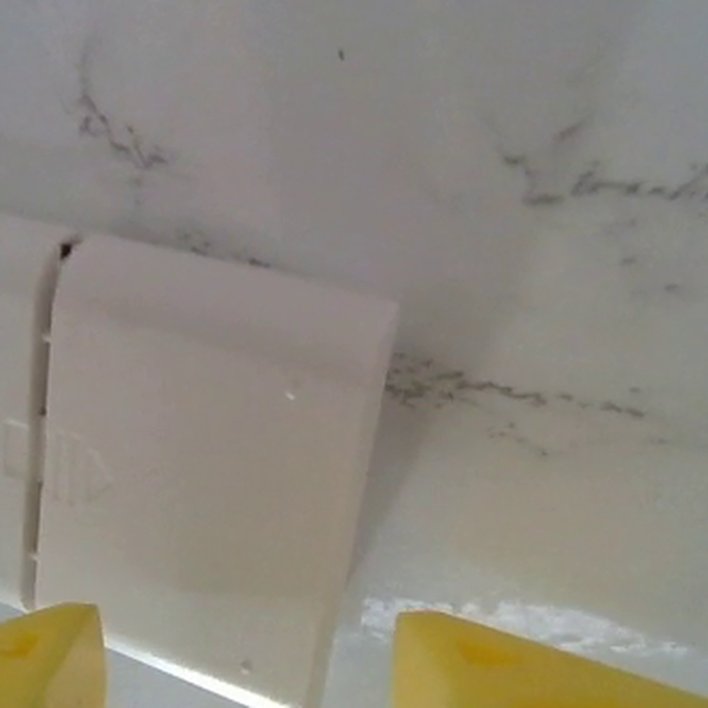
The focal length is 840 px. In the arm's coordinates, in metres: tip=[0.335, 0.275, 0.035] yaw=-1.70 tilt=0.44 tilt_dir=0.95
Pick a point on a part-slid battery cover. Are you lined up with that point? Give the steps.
Part-slid battery cover: at (203, 447)
Where the gripper would land: (269, 620)
Error right in the picture ≈ -0.008 m
Error up in the picture ≈ 0.021 m
Picture right, in the arm's axes = (cos(yaw), sin(yaw)) = (cos(-1.70), sin(-1.70)) = (-0.129, -0.992)
Picture up, in the arm's axes = (-sin(yaw), cos(yaw)) = (0.992, -0.129)
Move = error right · picture right + error up · picture up = -0.008 · (-0.129, -0.992) + 0.021 · (0.992, -0.129) = (0.022, 0.005) m
Target = tip + move = (0.335, 0.275) + (0.022, 0.005) = (0.357, 0.280) m
Distance to move = √(0.022² + 0.005²) = 0.023 m
Lined up (within 0.02 m)? 0.023 ≥ 0.02, so no
